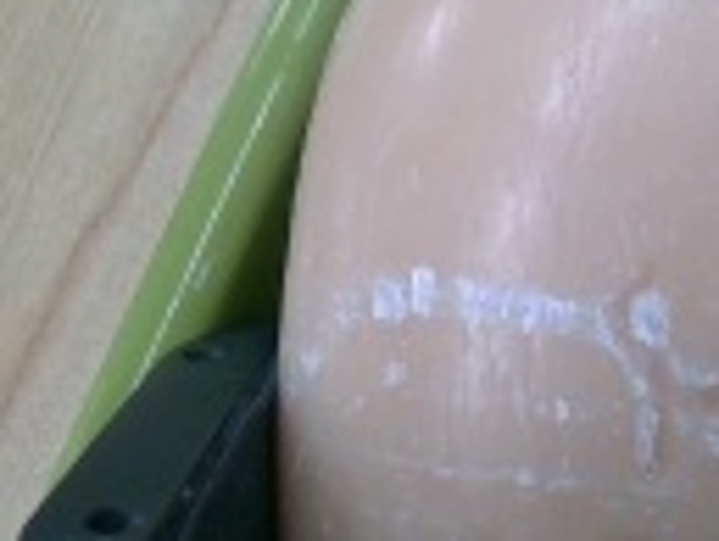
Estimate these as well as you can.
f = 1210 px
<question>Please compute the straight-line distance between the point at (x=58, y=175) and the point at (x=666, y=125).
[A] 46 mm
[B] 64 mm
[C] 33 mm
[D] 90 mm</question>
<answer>[D]</answer>
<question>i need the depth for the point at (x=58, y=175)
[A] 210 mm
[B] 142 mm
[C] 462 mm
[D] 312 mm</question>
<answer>[B]</answer>
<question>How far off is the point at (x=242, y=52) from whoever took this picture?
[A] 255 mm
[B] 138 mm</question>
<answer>[B]</answer>
